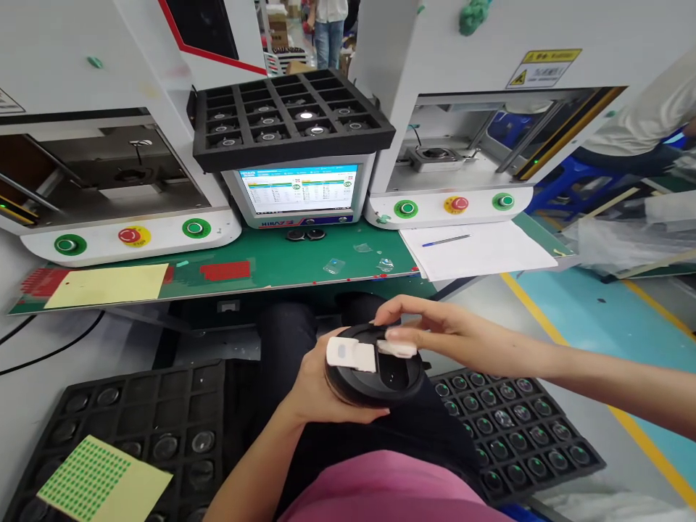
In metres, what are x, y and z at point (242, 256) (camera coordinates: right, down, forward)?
(-0.241, -0.015, 0.508)

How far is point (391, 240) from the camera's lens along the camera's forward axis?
22.88 inches

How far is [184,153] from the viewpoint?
348 mm

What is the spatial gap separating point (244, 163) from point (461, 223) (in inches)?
20.72

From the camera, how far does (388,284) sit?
101.6 centimetres

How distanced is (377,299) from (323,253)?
1.869 feet

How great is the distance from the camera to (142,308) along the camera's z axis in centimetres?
62.1

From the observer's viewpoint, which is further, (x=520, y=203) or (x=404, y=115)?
(x=520, y=203)

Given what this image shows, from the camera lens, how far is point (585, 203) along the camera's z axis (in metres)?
1.614

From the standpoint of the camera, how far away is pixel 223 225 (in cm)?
49.2

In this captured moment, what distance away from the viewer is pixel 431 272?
20.64 inches

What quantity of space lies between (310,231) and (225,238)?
0.654 ft

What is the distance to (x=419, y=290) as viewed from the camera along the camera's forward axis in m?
1.051

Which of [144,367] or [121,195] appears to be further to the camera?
[144,367]

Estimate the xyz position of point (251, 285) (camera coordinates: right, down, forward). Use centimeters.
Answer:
(-20.4, 6.9, 47.0)

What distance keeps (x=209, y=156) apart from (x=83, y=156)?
0.618 m

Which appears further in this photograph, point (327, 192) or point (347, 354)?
point (327, 192)

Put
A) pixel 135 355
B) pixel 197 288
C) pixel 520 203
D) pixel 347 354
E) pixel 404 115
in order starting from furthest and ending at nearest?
pixel 135 355 > pixel 520 203 > pixel 197 288 > pixel 404 115 > pixel 347 354

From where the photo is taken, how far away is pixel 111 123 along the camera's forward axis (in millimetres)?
344

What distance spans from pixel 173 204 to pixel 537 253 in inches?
33.84

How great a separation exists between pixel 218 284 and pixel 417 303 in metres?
0.418

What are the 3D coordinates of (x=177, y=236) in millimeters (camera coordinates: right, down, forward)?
(-375, -71, 473)

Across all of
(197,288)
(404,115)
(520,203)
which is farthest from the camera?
(520,203)
